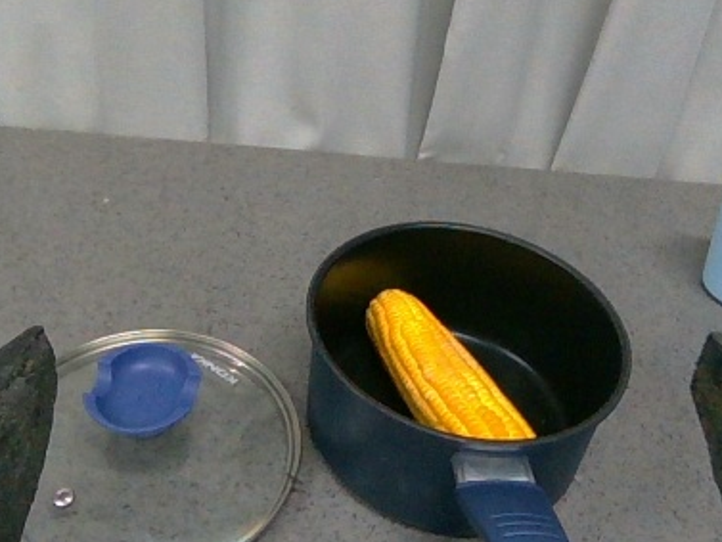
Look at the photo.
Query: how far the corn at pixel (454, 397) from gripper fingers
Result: 11.8 inches
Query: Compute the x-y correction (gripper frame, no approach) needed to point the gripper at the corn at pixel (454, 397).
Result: right: 2.7 inches, down: 8.1 inches
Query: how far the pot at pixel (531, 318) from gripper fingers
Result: 15.7 inches
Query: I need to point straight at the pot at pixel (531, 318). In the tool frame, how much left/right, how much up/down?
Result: right: 5.3 inches, down: 8.9 inches
